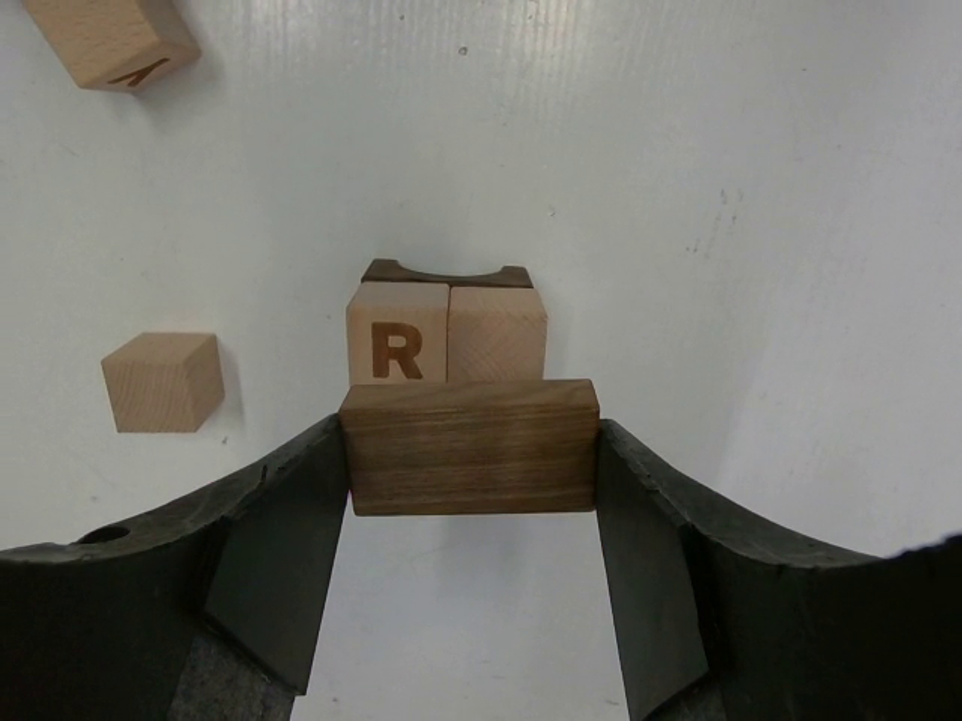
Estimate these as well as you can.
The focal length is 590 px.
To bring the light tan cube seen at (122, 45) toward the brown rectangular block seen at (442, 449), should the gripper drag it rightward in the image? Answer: Yes
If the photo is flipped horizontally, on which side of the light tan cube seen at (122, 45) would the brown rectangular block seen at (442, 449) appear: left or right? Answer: Left
